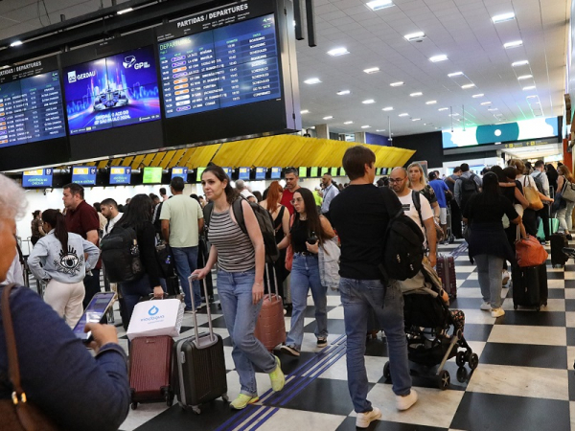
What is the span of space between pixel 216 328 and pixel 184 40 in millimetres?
3128

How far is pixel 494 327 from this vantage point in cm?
525

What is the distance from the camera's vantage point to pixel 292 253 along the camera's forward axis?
4881mm

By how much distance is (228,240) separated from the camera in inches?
141

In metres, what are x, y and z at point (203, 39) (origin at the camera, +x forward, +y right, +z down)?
(4.48, -0.73, -1.52)

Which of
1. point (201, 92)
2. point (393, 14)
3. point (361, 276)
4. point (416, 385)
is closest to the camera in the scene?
point (361, 276)

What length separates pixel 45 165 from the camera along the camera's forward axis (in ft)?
17.7

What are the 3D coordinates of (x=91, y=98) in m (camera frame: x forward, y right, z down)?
(5.00, -1.91, -1.14)

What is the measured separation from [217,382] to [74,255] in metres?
1.91

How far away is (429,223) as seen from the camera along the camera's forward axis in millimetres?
4815

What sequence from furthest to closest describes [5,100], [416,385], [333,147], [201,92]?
[333,147], [5,100], [201,92], [416,385]

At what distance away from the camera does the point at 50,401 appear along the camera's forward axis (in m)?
1.03

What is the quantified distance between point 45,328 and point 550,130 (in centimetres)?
2688

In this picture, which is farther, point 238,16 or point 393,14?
point 393,14

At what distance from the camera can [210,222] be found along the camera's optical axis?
373cm

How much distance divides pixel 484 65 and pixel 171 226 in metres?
12.3

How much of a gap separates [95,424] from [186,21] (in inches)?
160

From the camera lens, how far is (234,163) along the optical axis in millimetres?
17146

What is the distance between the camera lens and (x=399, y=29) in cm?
1106

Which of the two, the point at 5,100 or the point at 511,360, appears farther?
the point at 5,100

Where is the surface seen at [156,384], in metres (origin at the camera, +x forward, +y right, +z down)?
(3.74, -0.95, 1.23)

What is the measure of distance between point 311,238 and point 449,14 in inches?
301

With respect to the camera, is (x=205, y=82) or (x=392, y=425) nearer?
(x=392, y=425)
